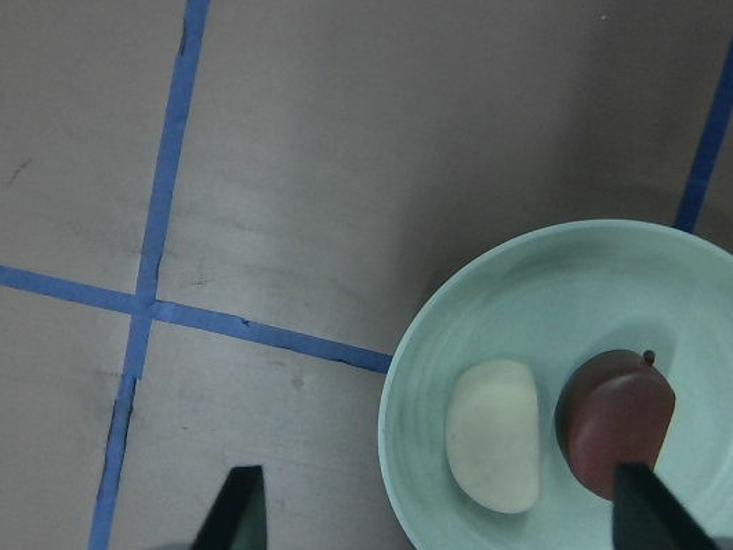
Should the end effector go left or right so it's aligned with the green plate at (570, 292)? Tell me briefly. Pretty sure it's right.
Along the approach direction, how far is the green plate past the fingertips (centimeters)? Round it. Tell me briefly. Approximately 14 centimetres.
